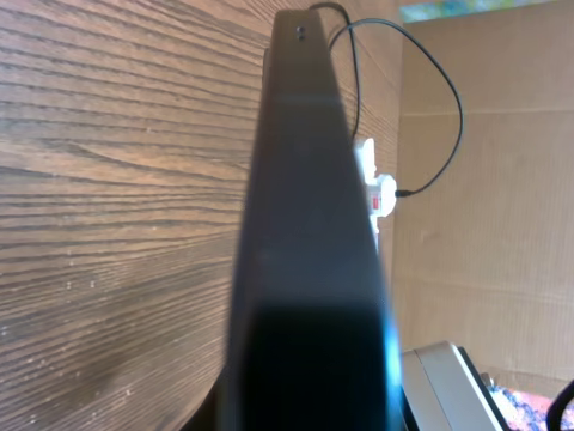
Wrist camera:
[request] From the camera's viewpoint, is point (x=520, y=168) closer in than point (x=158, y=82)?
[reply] nope
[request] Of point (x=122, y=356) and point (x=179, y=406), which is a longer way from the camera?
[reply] point (x=179, y=406)
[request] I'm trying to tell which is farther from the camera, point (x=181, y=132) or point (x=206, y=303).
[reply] point (x=206, y=303)
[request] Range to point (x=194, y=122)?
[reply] 24 cm
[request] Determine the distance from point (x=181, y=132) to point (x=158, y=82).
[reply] 3 cm
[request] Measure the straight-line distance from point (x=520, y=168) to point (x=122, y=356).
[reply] 85 cm
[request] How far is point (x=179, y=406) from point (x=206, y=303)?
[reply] 7 cm
